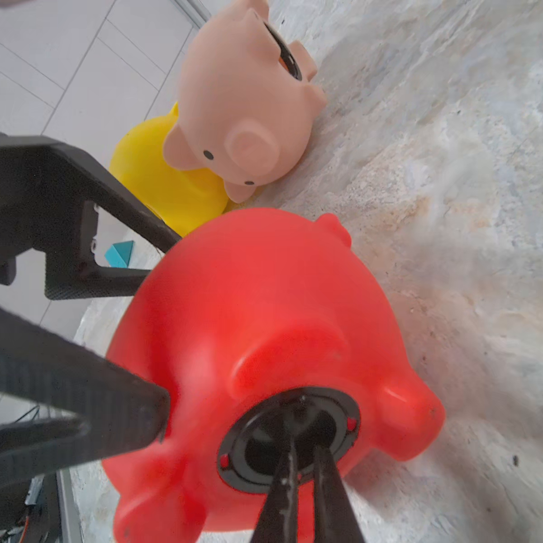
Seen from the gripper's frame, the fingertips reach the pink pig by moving 3.8 cm to the left, 10.1 cm up and 17.0 cm forward.
